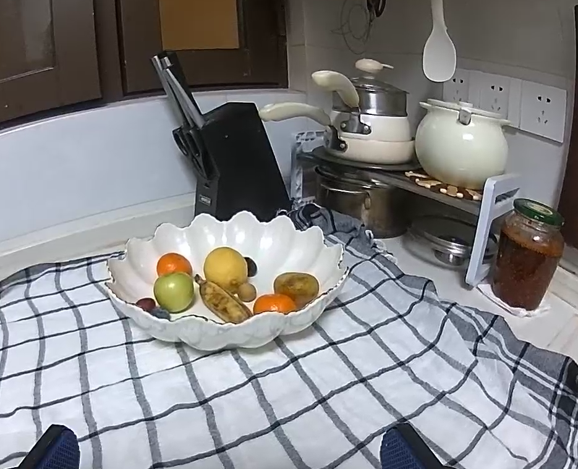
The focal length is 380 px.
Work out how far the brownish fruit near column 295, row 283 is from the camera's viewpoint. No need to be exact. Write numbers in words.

four hundred five millimetres

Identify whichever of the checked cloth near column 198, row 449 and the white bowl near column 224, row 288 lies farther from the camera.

the white bowl

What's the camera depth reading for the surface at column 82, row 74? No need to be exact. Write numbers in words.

five hundred forty-six millimetres

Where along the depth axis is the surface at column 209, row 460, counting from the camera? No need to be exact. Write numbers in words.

two hundred fifty-six millimetres

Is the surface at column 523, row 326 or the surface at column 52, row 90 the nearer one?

the surface at column 523, row 326

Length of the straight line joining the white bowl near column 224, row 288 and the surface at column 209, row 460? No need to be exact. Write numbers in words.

two hundred twenty-seven millimetres

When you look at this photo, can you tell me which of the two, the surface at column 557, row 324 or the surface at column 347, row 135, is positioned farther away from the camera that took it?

the surface at column 347, row 135

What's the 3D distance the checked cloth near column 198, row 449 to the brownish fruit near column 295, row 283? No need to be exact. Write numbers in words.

one hundred ninety-nine millimetres

